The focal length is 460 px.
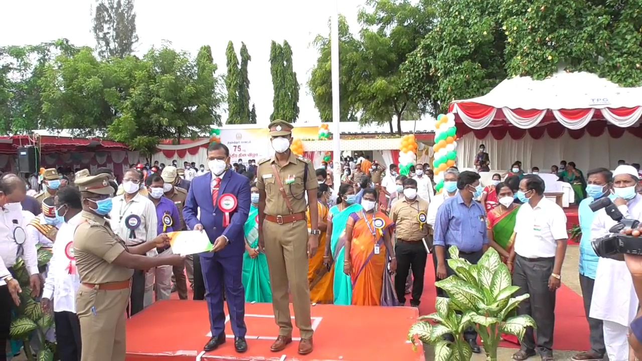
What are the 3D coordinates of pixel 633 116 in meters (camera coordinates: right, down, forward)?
(7.67, -1.58, 11.19)

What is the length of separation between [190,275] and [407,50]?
52.5 feet

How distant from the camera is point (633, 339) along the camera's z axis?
1.78m

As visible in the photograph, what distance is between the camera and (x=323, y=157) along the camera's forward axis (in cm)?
1898

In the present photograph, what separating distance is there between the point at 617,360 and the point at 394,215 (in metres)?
2.65

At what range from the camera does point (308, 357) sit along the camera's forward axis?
11.7ft

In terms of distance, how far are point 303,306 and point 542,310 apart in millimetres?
2214

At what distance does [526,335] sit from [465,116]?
25.9 feet

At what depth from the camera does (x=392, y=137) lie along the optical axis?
20844 millimetres

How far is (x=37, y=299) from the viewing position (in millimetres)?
3945

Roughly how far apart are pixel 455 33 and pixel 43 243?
14.3 meters

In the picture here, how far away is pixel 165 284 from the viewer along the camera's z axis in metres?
5.50

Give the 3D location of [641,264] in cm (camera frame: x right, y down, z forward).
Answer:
(132, 35, 187)

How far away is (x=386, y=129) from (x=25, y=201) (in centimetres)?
2260

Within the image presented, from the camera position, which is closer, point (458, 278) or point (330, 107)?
point (458, 278)

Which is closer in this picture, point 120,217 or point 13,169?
point 120,217

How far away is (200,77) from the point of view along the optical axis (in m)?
20.5

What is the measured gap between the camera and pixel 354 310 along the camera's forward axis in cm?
471

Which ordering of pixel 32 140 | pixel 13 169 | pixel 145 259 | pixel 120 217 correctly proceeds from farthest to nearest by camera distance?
pixel 13 169, pixel 32 140, pixel 120 217, pixel 145 259

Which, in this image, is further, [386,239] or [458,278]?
[386,239]

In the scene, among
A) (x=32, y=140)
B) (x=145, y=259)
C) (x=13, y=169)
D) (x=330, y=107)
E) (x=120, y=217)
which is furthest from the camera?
(x=330, y=107)

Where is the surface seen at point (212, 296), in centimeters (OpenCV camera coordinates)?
(-87, 93, 366)

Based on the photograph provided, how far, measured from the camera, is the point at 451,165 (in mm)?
9188
